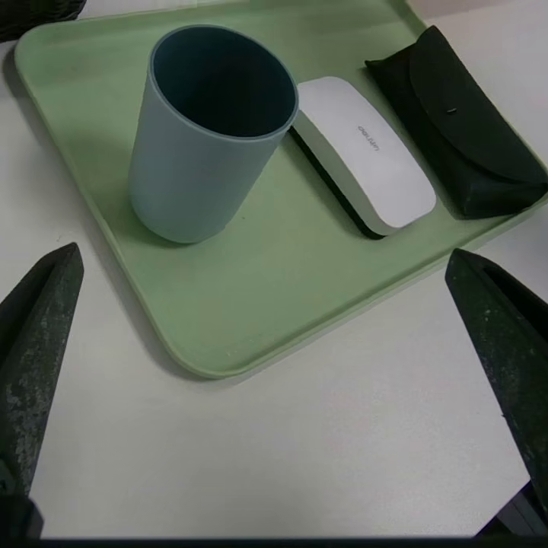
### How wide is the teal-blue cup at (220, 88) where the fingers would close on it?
About 6.7 cm across.

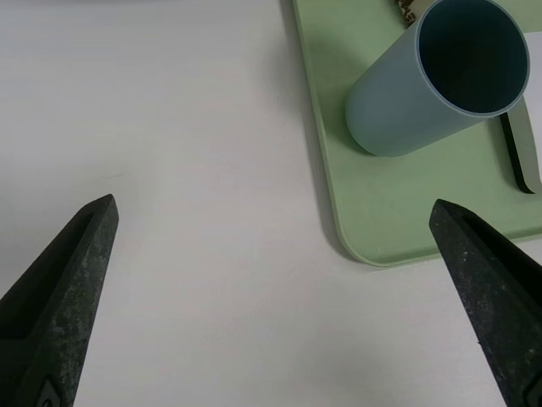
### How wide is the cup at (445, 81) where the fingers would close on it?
About 6.5 cm across.

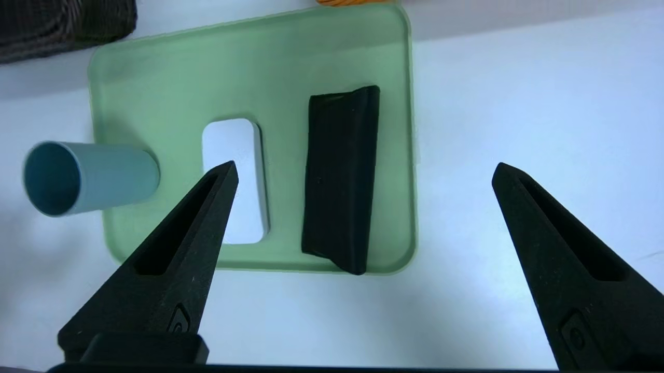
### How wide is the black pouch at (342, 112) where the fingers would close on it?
About 6.5 cm across.

